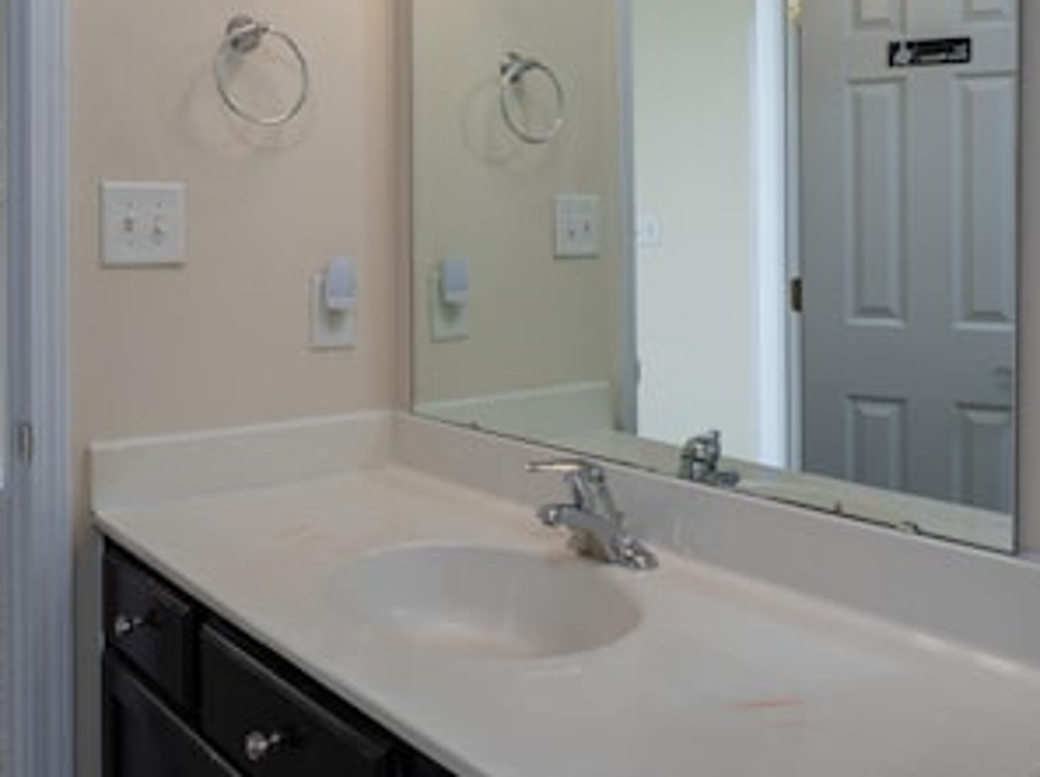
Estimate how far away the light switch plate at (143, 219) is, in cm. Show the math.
Edge pixels: (99, 224), (186, 224)
Actual size ≈ 14.1 cm
Size in pixels = 186 − 99 = 87 px
Focal length ≈ 1010 px
Depth = focal length × actual size / size in pixels = 1010 × 14.1 / 87 = 163.7 cm
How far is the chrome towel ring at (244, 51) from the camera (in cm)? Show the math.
Edge pixels: (262, 18), (262, 128)
Actual size ≈ 18.6 cm
Size in pixels = 128 − 18 = 110 px
Depth = focal length × actual size / size in pixels = 1010 × 18.6 / 110 = 170.8 cm
